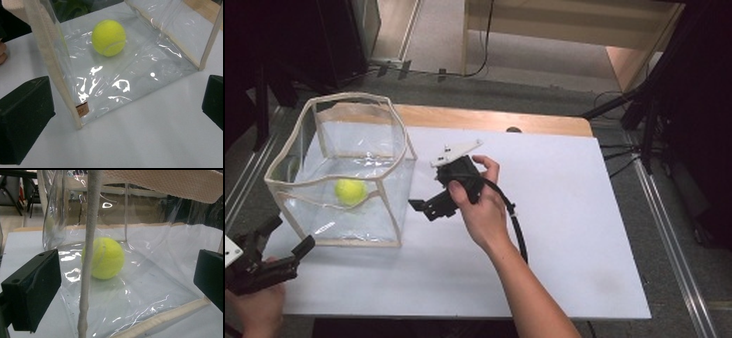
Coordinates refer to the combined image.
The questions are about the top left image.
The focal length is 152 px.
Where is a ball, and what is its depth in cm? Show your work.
Location: (109, 38)
Edge pixels: (108, 19), (108, 56)
Span in pixels = 56 - 19 = 37 px
Physical span ≈ 6.6 cm
Depth = focal length * physical span / span in pixels = 152 * 6.6 / 37 = 27.1 cm
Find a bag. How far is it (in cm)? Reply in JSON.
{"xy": [126, 80], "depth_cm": 28.1}
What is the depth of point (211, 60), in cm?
29.5
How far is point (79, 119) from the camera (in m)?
0.217
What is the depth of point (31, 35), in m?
0.364
